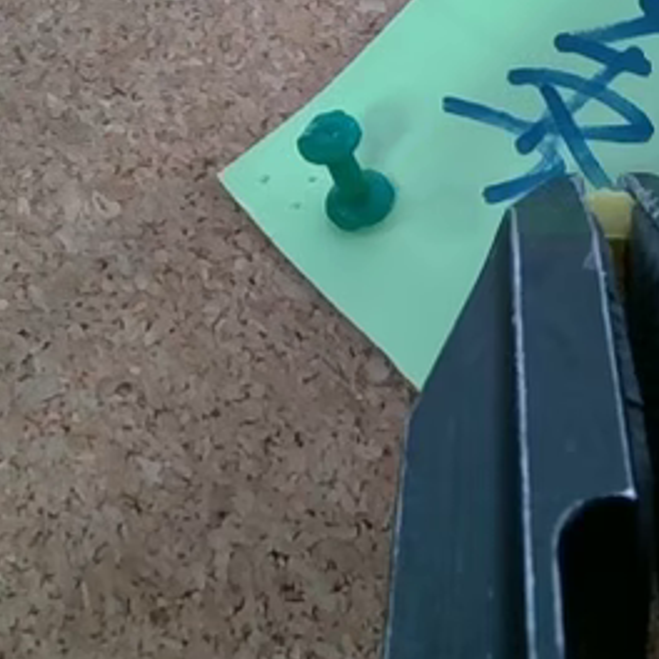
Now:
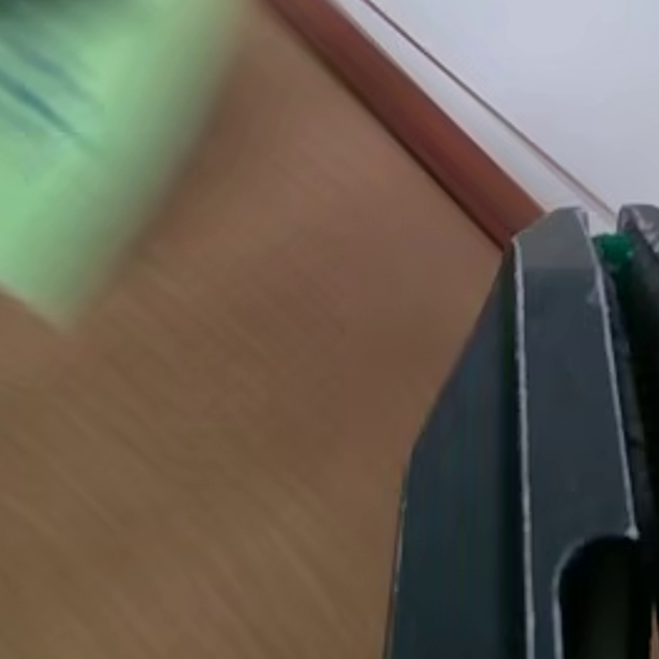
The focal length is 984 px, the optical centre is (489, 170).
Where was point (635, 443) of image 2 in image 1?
on the gripper
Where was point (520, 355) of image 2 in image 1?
on the gripper
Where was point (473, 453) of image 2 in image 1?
on the gripper
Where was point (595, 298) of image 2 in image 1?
on the gripper
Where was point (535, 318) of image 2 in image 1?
on the gripper
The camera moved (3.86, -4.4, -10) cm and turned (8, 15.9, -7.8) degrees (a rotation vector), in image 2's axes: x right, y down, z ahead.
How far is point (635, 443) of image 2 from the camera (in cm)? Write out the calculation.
In image 1: it moves with the camera, so can't triangulate
Depth ≈ 6.5 cm
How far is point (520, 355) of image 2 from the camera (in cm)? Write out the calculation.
In image 1: it moves with the camera, so can't triangulate
Depth ≈ 6.9 cm
